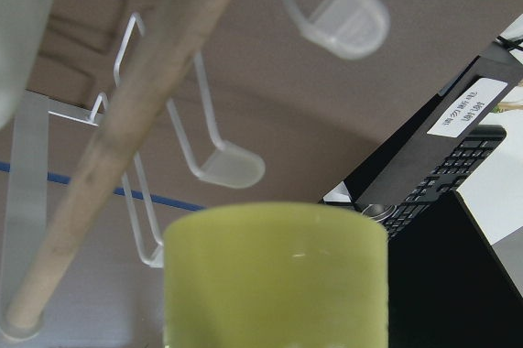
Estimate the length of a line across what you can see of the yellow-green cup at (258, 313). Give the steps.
Physical size ≈ 6.1 cm
Edges: (165, 313), (387, 313)
Apparent size = 387 - 165 = 222 px
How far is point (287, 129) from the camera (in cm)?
38.1
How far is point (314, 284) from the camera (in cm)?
10.0
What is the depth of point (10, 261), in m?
0.211
